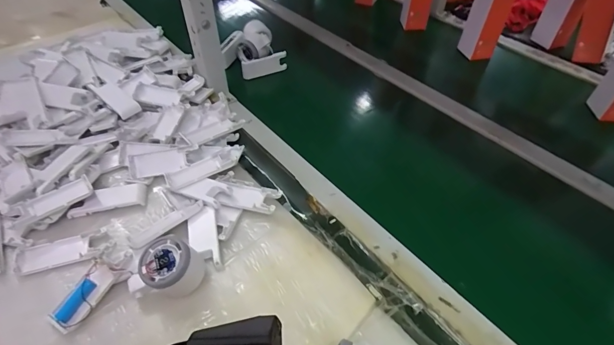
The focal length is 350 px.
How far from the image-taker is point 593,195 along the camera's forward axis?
0.569m

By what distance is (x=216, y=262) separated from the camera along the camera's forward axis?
440 mm

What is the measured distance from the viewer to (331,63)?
112.8 centimetres

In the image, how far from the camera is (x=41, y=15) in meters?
0.952

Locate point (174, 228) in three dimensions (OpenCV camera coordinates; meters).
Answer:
(-0.177, 0.075, 0.467)

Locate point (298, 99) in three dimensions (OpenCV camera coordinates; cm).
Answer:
(-2.1, -17.2, 83.1)

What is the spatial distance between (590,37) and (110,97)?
3.301ft

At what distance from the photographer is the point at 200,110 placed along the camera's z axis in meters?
0.654

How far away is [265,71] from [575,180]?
2.015 ft

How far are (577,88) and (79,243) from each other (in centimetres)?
108.4

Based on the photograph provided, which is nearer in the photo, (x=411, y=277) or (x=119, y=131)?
(x=411, y=277)

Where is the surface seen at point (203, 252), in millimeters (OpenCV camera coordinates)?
(-133, 103, 448)

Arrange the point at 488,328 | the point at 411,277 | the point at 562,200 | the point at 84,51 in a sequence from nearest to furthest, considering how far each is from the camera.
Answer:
the point at 488,328, the point at 411,277, the point at 84,51, the point at 562,200

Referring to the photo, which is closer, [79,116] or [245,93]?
[79,116]

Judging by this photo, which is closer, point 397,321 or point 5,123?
point 397,321

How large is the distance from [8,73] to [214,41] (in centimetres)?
40.3

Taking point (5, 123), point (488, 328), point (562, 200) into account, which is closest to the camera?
point (488, 328)

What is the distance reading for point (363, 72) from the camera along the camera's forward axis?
1099mm

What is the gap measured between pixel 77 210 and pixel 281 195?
28.6cm

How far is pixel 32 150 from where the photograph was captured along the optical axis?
0.540 meters

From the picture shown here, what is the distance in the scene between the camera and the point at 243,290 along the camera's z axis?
0.417 meters

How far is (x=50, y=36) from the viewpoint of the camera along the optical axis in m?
0.852

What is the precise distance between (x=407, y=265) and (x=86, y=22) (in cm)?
96.7
